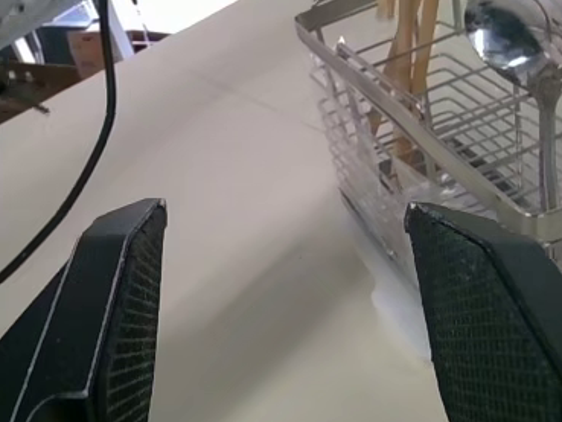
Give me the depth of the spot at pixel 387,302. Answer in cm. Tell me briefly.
Approximately 34.3 centimetres.
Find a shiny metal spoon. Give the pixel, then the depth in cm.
524,34, 22.5 centimetres
